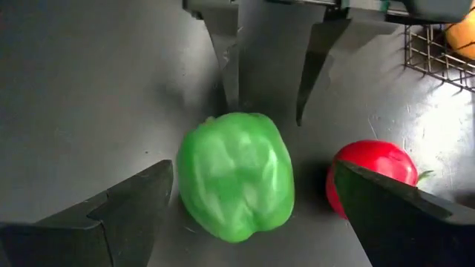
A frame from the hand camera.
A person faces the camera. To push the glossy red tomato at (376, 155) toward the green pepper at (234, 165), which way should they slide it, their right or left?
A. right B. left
A
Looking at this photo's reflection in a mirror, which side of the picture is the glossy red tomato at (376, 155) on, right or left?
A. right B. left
B
